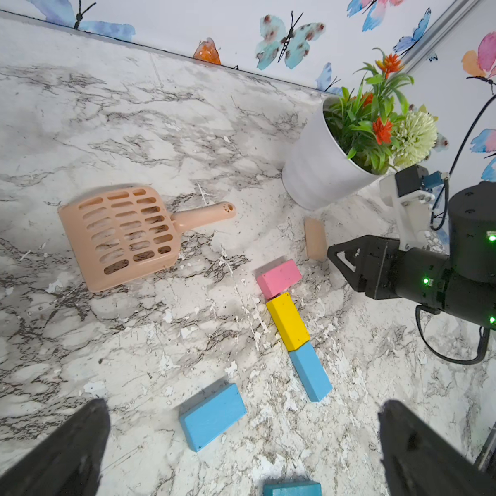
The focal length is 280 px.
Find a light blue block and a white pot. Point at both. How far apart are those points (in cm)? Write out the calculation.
Light blue block: at (206, 420), depth ≈ 25.0 cm
White pot: at (322, 176), depth ≈ 38.7 cm
Gap in the image plane ≈ 28.0 cm
Depth gap = 38.7 − 25.0 = 13.7 cm
Total distance = √(gap in the image plane² + depth gap²) = √(28.0² + 13.7²) = 31.2 cm
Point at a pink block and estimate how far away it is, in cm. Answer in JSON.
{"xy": [284, 276], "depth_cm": 35.9}
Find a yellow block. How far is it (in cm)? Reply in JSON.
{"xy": [292, 329], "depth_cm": 33.2}
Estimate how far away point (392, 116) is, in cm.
36.1
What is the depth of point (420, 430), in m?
0.076
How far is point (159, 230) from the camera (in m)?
0.294
